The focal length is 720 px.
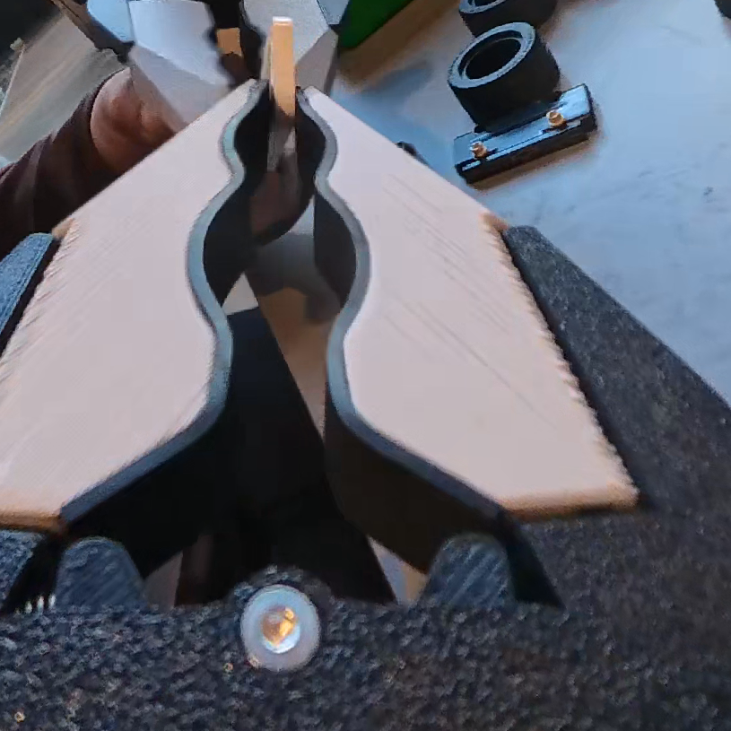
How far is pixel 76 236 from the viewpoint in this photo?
91 millimetres

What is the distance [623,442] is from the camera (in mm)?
77

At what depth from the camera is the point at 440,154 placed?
1.034 feet

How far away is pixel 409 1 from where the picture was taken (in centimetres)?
42.0
